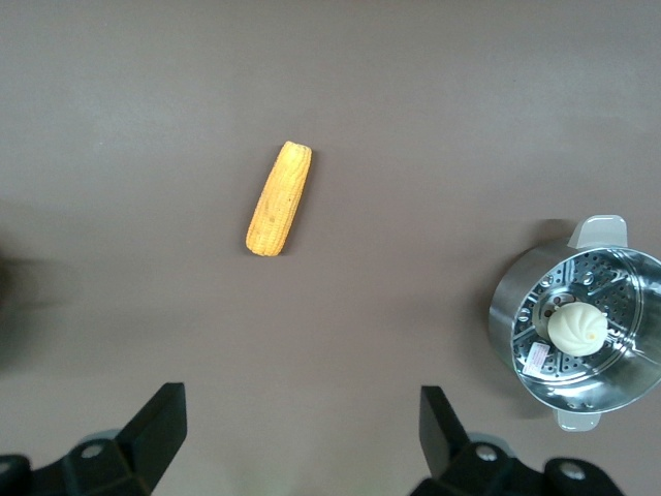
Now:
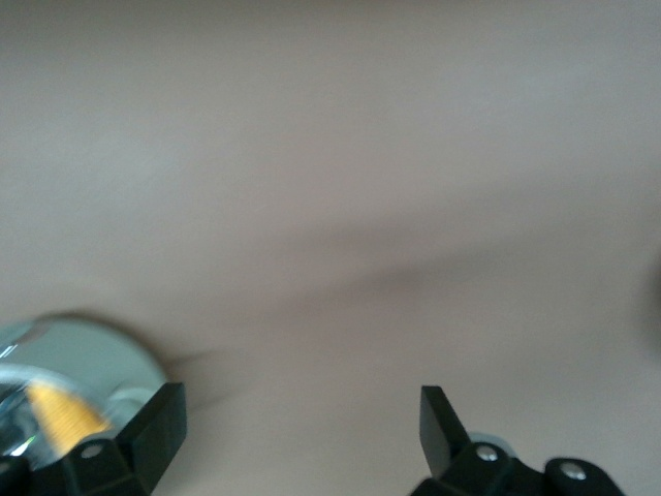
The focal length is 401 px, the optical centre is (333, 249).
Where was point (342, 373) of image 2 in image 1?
[156, 309]
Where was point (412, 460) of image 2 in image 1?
[211, 404]
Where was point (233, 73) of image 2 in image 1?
[91, 19]
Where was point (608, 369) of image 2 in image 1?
[416, 372]
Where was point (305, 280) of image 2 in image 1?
[133, 218]
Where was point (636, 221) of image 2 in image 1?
[466, 238]
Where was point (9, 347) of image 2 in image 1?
out of view
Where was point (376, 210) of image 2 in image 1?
[205, 170]
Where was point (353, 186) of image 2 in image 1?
[187, 144]
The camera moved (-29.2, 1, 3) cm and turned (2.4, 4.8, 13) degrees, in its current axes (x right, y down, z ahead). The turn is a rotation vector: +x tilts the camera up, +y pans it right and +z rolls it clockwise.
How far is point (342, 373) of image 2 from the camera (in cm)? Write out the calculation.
Same point in image 1: (156, 309)
Lens distortion: small
Without the rotation = (156, 309) rotated by (-2.4, -4.8, -13) degrees = (134, 373)
Parallax in x = 134 - 342 = -208 px
Pixels from centre = 134 - 333 = -199 px
Depth = (focal length * move right - pixels from centre * move ahead) / parallax = (401 * (-29.2) - (-199) * 3) / (-208) = (-11709.2 - (-597)) / (-208) = -11112.2 / (-208) = 53.4 cm
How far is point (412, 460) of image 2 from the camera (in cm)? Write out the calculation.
Same point in image 1: (211, 404)
Lens distortion: small
Without the rotation = (211, 404) rotated by (-2.4, -4.8, -13) degrees = (213, 457)
Parallax in x = 213 - 412 = -199 px
Pixels from centre = 213 - 333 = -120 px
Depth = (focal length * move right - pixels from centre * move ahead) / parallax = (401 * (-29.2) - (-120) * 3) / (-199) = (-11709.2 - (-360)) / (-199) = -11349.2 / (-199) = 57.0 cm
